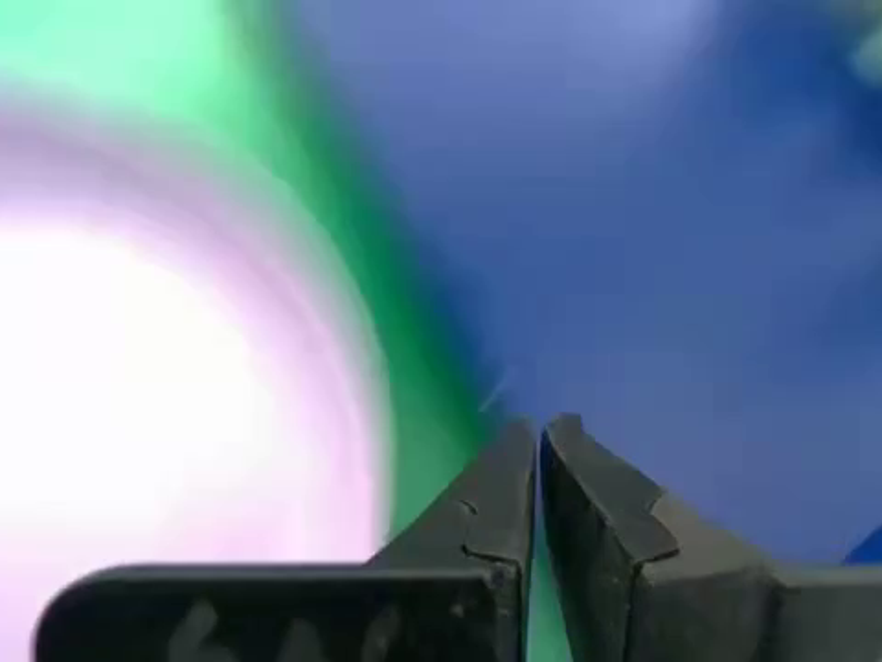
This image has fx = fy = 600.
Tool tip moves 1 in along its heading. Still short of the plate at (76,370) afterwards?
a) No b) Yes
b
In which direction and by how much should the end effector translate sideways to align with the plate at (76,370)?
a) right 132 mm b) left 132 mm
b
